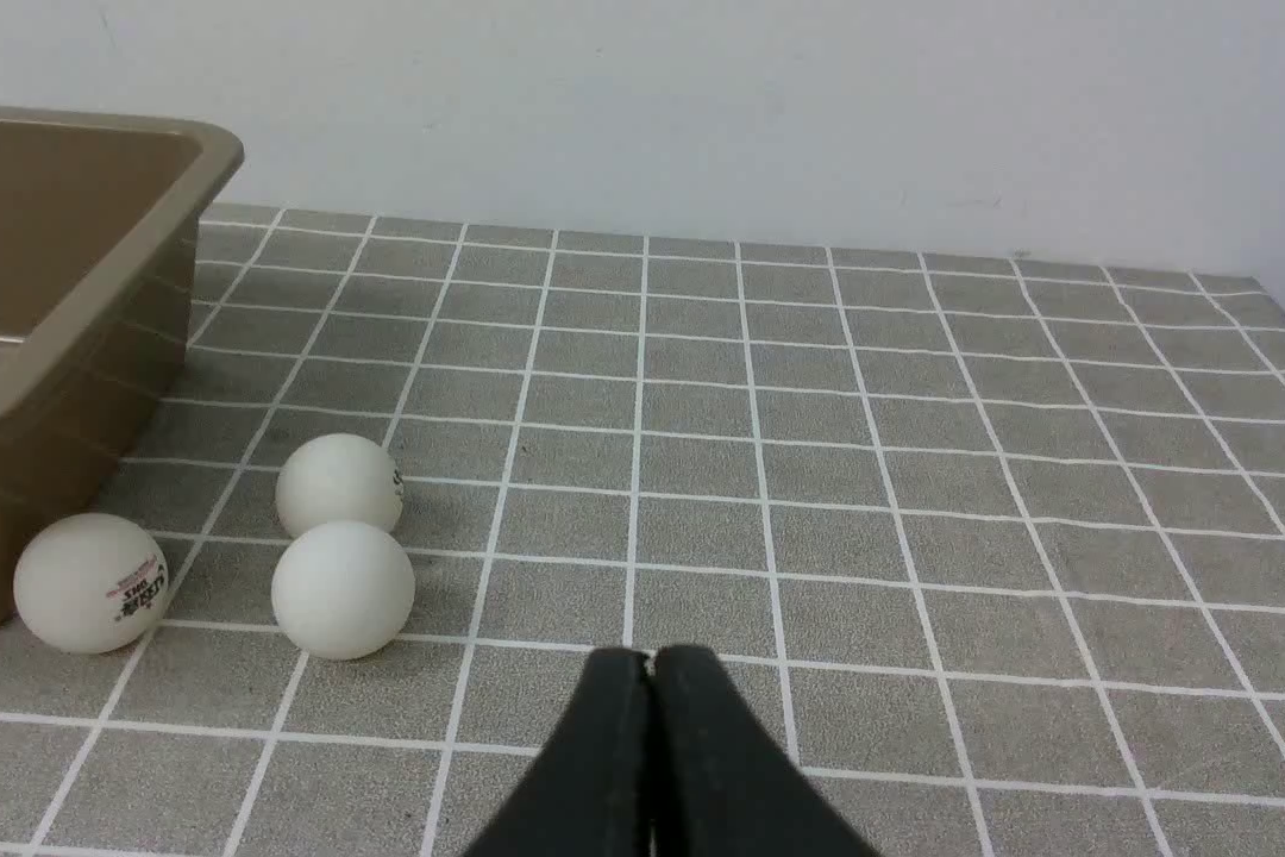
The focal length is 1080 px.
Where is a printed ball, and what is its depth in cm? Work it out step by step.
Position in the image: (91, 585)
Endpoints: (91, 513), (91, 654)
Apparent size = 654 - 513 = 141 px
Actual size ~ 4.0 cm
Distance = focal length * actual size / apparent size = 1080 * 4.0 / 141 = 30.6 cm
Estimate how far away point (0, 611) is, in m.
0.325
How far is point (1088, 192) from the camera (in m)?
0.560
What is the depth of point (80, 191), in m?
0.432
